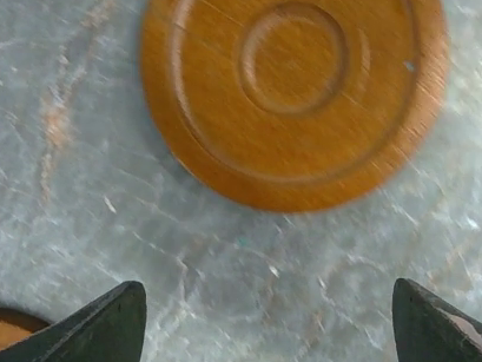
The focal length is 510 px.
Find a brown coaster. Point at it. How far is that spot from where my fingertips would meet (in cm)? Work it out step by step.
Where the fingertips would meet: pixel (266, 293), depth ≈ 14.9 cm
Brown coaster: pixel (295, 63), depth ≈ 18.4 cm
Forward = object depth - fingertip depth = 18.4 - 14.9 = 3.5 cm
Right of the fingertips ≈ 1.0 cm
Down from the fingertips ≈ -7.9 cm
Straight-line distance = √(forward² + right² + down²) = √(3.5² + 1.0² + (-7.9)²) = 8.7 cm
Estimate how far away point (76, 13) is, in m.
0.190
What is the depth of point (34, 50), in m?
0.194
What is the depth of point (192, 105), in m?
0.188
